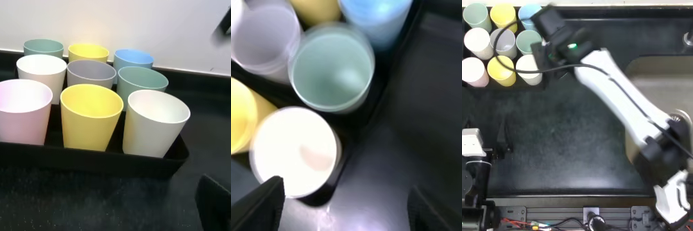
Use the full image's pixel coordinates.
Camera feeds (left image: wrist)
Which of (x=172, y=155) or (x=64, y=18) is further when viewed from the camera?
(x=64, y=18)

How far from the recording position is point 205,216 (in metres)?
0.090

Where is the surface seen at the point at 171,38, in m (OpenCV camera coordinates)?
(0.115, -0.163, 0.490)

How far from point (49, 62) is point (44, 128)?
0.471 ft

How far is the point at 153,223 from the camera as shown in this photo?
24.8 centimetres

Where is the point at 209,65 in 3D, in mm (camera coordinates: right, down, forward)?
(207, -113, 537)

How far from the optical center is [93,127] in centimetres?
25.0

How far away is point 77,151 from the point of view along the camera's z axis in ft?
0.851

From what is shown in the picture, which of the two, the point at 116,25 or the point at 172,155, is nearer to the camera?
the point at 172,155

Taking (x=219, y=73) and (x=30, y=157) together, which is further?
(x=219, y=73)

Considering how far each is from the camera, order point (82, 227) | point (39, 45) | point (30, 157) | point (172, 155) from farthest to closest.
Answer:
point (39, 45)
point (172, 155)
point (30, 157)
point (82, 227)

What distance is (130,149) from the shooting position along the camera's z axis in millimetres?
298

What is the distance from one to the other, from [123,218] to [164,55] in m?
0.374

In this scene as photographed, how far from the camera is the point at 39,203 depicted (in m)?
0.234

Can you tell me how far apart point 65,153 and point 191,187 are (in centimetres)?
16.9

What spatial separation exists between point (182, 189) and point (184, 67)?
321 mm

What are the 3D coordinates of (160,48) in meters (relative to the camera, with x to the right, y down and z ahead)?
(0.094, -0.144, 0.502)

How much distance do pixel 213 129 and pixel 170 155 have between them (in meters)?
0.154

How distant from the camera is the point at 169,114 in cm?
31.1

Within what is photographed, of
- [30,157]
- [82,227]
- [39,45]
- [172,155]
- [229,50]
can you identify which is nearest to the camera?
[82,227]

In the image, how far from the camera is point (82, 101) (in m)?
0.297

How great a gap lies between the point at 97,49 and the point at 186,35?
7.43 inches

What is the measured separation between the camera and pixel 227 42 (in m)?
0.511
